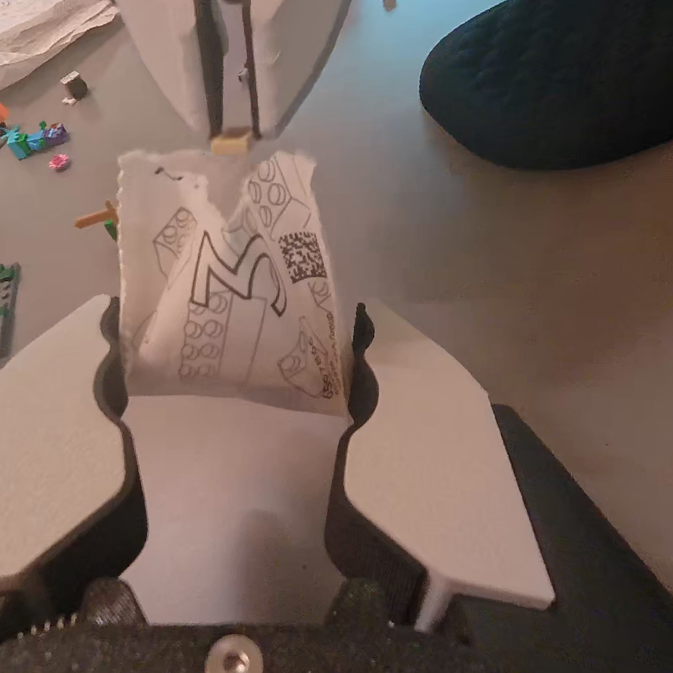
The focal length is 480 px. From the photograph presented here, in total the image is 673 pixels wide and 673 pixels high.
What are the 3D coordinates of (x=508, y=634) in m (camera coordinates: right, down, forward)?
(0.019, 0.035, 0.061)

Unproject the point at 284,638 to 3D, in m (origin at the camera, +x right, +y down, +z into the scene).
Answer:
(-0.006, 0.032, 0.051)

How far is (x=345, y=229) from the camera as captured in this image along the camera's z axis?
23.4cm

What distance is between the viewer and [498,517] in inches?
2.96

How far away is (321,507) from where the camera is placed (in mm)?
162

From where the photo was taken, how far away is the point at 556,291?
19.7 cm

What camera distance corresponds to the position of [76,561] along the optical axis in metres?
0.059

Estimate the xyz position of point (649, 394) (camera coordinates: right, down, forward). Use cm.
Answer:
(9.2, 1.7, 17.1)

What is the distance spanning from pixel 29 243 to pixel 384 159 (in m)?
0.223

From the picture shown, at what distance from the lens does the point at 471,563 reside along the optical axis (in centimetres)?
6.8

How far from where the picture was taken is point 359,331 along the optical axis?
125 millimetres

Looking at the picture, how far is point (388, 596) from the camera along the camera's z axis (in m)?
0.071

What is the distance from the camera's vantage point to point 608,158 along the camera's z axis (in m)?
0.227
